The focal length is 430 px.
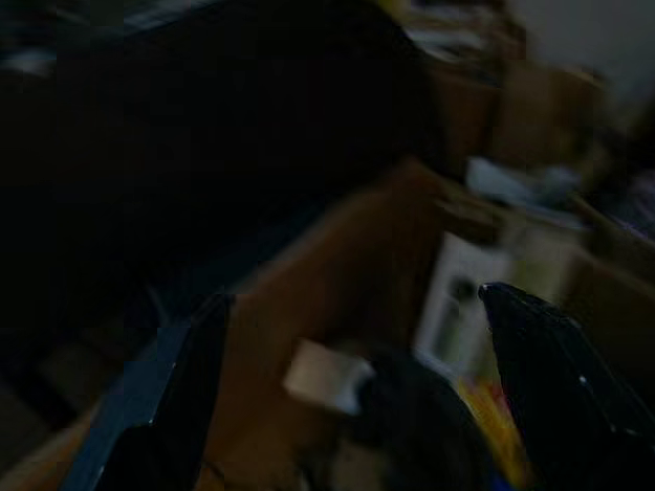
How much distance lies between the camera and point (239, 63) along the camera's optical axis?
0.979ft

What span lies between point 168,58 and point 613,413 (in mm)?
300

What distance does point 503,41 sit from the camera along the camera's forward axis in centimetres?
89.6

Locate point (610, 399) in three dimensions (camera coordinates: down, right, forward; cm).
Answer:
(2.5, 4.6, 6.9)

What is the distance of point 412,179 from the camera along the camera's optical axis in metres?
0.382

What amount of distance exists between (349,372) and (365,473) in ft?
0.272

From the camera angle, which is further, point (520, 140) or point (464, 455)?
point (520, 140)

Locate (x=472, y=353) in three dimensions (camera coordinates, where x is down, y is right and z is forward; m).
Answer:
(0.089, 0.119, 0.354)

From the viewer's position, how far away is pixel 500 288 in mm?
108

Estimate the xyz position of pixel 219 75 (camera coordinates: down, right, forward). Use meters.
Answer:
(-0.118, -0.075, 0.295)

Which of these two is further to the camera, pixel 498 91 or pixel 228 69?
pixel 498 91

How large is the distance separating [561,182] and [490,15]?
408 millimetres

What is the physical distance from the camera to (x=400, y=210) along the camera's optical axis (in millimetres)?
391

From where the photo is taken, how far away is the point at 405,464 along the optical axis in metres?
0.282

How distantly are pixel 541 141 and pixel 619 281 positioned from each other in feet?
2.186

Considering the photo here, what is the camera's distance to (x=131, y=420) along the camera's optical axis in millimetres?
68

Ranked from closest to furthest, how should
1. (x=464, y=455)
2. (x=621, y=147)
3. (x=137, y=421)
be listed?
(x=137, y=421) → (x=464, y=455) → (x=621, y=147)

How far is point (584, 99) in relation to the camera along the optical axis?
2.736 feet

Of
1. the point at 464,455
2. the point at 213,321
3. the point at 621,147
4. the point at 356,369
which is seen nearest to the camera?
the point at 213,321

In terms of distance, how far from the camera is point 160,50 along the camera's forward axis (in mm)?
278

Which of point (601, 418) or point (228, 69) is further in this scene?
point (228, 69)

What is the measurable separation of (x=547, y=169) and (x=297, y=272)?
77.5cm

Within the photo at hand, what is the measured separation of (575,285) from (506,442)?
0.422 feet
